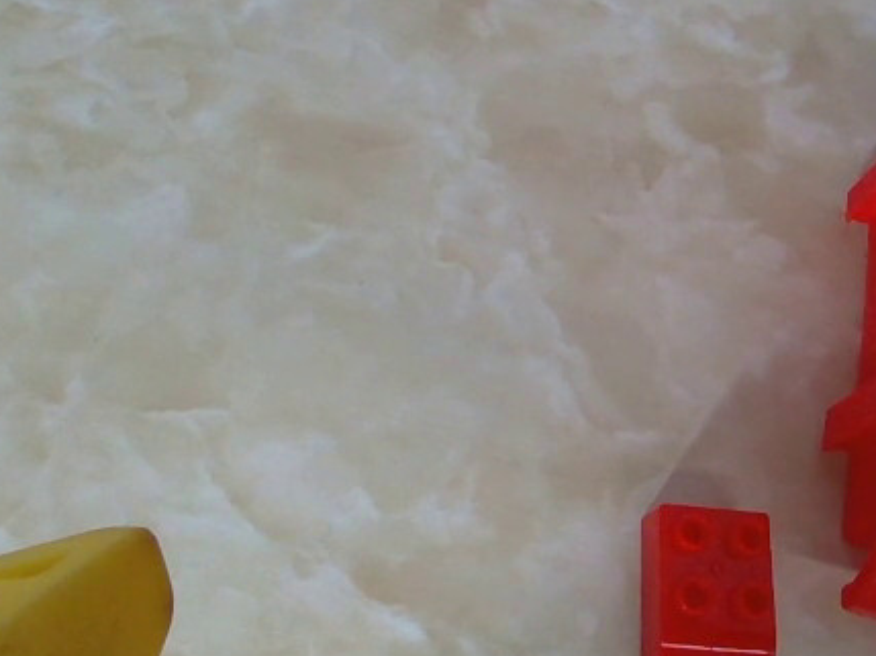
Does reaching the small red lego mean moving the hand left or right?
Right.
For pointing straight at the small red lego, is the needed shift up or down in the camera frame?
Down.
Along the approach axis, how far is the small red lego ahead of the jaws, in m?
0.079 meters.
